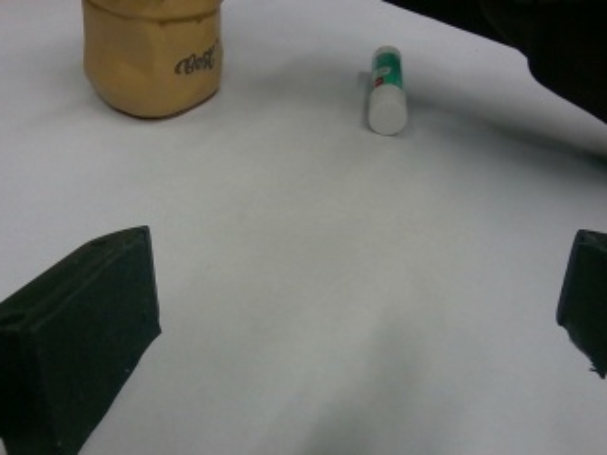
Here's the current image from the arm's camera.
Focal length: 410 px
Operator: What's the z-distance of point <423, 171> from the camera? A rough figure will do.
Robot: approximately 263mm
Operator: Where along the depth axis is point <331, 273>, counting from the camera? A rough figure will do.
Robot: approximately 195mm
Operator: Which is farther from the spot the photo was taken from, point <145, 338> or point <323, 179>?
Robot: point <323, 179>
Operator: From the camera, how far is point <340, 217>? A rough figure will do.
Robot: approximately 222mm
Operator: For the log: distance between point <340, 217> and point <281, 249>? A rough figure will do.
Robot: approximately 41mm
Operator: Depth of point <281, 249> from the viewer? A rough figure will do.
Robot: approximately 201mm
